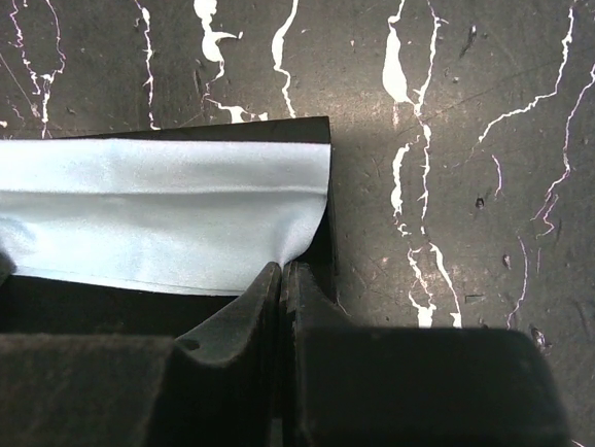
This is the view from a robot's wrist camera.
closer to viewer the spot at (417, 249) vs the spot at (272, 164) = spot at (272, 164)
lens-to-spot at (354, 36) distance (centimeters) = 14.9
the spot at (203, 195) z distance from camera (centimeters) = 14.0
